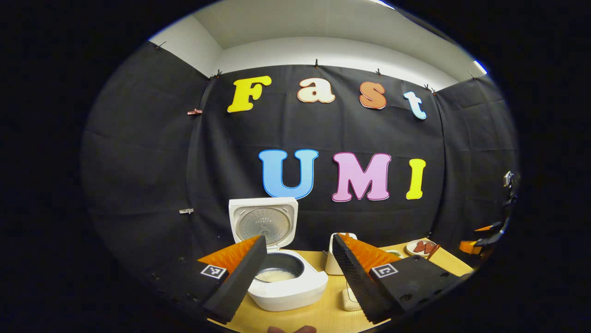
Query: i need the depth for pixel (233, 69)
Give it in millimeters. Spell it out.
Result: eight hundred forty-eight millimetres
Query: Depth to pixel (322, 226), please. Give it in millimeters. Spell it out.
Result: seven hundred seventy-four millimetres
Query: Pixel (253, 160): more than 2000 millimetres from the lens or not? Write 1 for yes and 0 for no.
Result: 0
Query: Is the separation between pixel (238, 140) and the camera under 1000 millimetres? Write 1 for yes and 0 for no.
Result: 1
